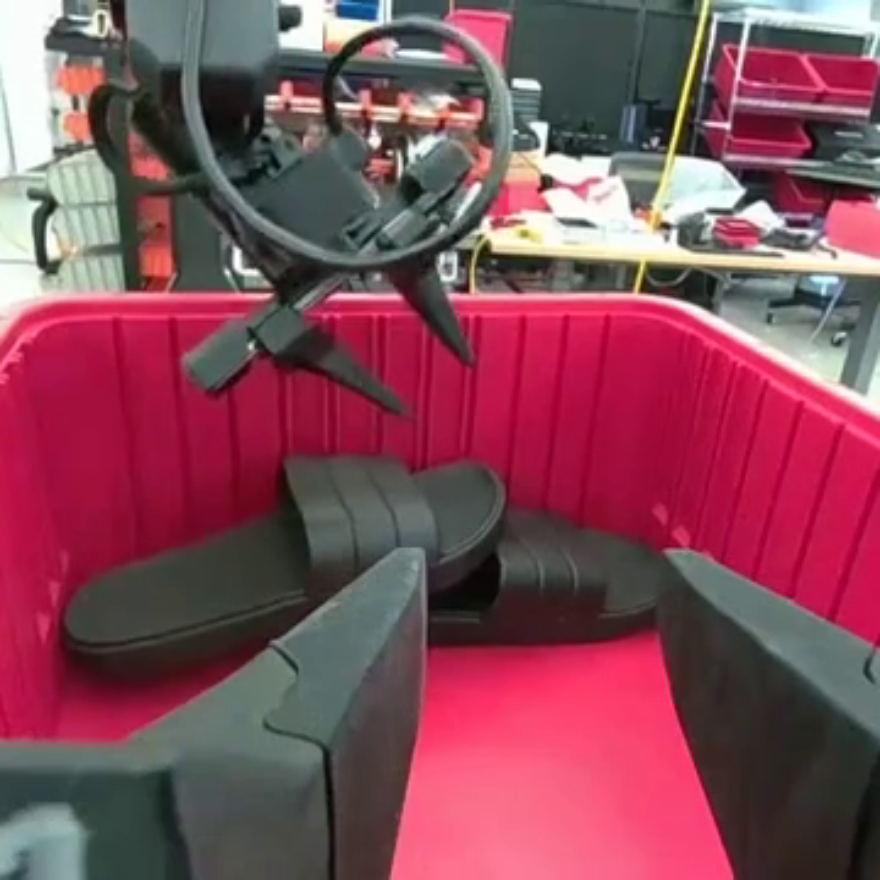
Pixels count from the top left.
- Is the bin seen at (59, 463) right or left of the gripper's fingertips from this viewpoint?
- left
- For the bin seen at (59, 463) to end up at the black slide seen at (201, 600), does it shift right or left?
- right
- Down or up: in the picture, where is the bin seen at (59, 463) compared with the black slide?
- up
